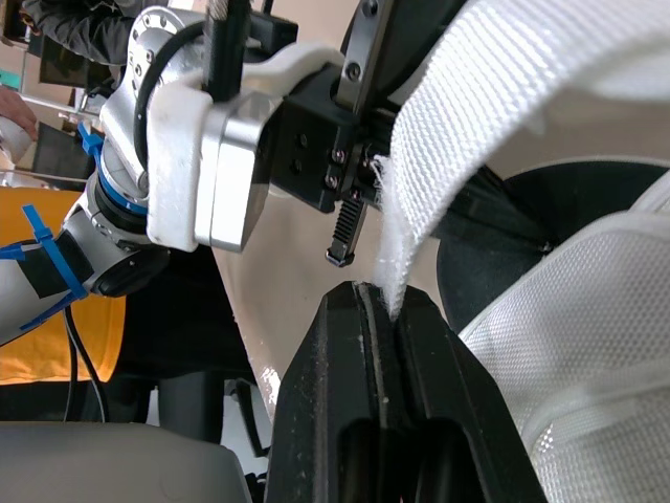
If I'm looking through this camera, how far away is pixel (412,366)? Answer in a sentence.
I'd estimate 6.3 cm.
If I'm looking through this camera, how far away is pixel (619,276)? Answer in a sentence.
I'd estimate 10.2 cm.
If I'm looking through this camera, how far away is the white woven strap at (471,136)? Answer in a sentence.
I'd estimate 6.5 cm.
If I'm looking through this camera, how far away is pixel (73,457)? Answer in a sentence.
I'd estimate 25.2 cm.
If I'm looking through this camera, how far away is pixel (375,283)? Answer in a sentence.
I'd estimate 8.5 cm.
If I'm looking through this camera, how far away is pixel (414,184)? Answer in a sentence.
I'd estimate 7.3 cm.
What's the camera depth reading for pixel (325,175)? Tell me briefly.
Estimated at 14.6 cm.
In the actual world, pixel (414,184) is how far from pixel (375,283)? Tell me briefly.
Somewhere around 2.3 cm.
